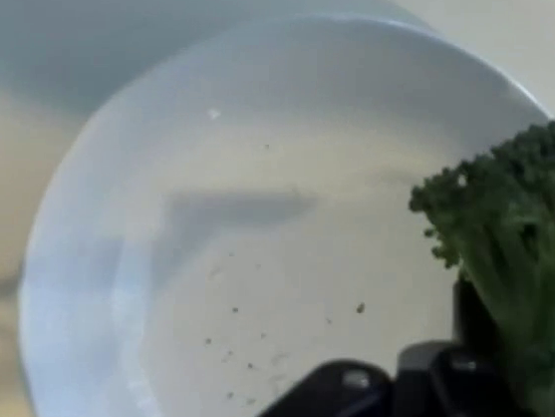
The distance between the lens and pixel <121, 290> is 248 millimetres.
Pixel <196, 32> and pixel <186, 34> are 4 millimetres apart.
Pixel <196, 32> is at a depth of 271 millimetres.
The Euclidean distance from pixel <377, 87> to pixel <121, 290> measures 107 millimetres.
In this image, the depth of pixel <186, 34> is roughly 271 millimetres.
